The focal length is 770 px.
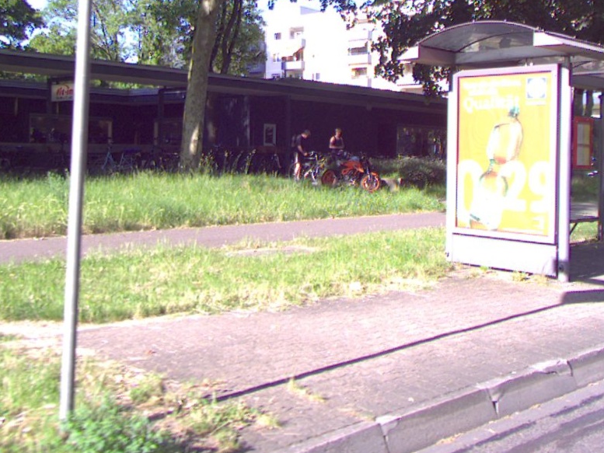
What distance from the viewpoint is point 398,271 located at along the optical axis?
8.17 metres

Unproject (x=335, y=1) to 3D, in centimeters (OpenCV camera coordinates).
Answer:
(122, -796, 2800)

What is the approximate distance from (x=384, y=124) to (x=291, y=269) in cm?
3216

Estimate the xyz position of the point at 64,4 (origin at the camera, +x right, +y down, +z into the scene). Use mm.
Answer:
(-15778, -14155, 49060)

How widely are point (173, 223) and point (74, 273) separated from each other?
4.83 m

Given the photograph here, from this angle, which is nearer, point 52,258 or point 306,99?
point 52,258

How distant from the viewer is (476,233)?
30.4ft

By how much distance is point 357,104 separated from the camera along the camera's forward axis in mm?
36078

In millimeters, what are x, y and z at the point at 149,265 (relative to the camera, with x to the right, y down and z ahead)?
(-1549, 376, 7774)

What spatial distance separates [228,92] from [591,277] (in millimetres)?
24792

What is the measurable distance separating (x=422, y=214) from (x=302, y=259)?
7.01 m

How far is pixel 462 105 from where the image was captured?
30.2ft

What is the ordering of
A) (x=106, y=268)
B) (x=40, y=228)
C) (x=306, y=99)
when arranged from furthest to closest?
(x=306, y=99), (x=40, y=228), (x=106, y=268)

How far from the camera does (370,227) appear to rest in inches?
459

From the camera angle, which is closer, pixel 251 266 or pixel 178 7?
pixel 251 266

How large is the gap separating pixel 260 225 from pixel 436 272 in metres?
4.27

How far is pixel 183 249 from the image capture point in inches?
343

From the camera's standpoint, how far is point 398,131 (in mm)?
38716

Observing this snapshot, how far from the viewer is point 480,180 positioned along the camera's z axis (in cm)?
913

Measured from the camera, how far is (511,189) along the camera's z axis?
29.1 feet

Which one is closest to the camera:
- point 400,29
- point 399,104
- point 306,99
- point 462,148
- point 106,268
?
point 106,268

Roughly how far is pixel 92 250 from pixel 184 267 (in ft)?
4.15

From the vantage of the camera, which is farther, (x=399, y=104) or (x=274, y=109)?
(x=399, y=104)
